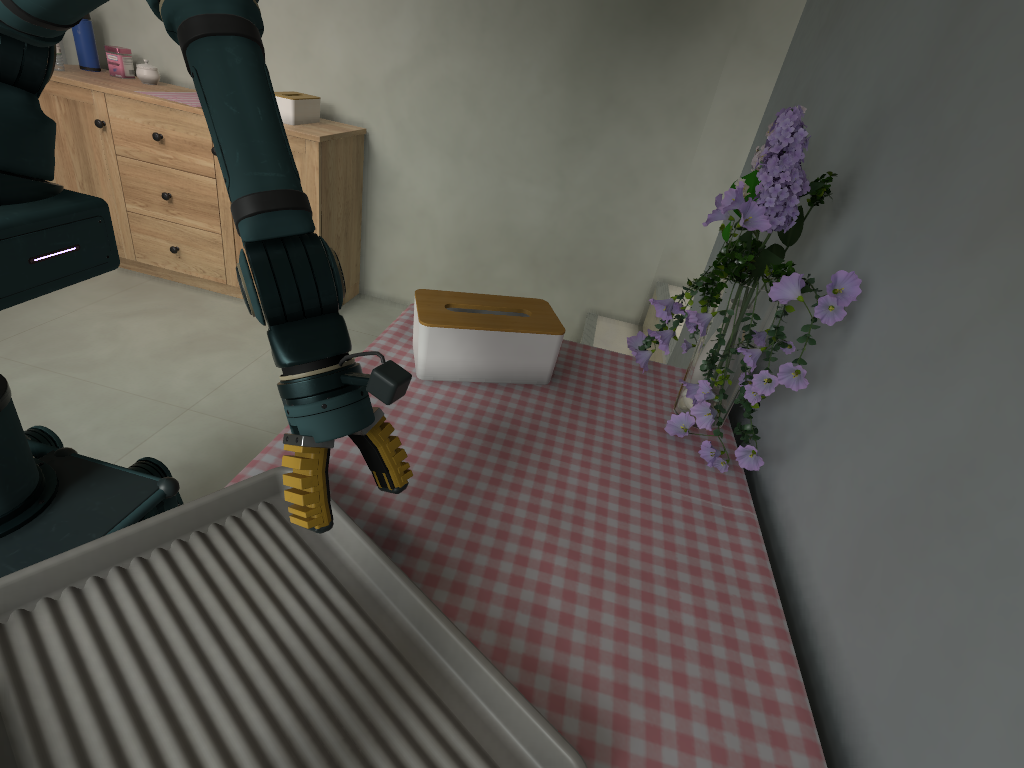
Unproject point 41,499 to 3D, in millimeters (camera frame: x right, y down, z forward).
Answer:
(-702, 172, 800)

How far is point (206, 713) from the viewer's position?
383 mm

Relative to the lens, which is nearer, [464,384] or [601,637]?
[601,637]

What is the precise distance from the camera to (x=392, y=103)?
7.666 feet

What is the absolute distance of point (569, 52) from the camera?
2.117m

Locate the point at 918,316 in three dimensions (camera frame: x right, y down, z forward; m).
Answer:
(0.380, -0.063, 0.502)

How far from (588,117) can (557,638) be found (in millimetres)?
2197

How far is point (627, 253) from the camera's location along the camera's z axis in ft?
8.031

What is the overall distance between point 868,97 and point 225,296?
256.5 cm

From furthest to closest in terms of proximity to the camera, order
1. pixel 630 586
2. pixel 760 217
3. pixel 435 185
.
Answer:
pixel 435 185, pixel 760 217, pixel 630 586

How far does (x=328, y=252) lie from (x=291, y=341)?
0.254ft

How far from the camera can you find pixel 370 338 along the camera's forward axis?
7.973 ft

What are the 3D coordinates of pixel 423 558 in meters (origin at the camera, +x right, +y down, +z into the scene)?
(-0.088, 0.174, 0.535)

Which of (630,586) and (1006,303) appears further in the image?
(630,586)

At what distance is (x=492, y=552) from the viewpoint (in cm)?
55.7

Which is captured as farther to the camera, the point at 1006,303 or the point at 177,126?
the point at 177,126

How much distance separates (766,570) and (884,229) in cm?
40.5

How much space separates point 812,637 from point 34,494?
104.1 cm

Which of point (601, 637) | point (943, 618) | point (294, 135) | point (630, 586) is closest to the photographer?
point (943, 618)

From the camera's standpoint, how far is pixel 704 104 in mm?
2111

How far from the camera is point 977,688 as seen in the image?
345 mm

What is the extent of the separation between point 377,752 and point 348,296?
99.63 inches

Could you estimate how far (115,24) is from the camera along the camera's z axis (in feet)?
7.894
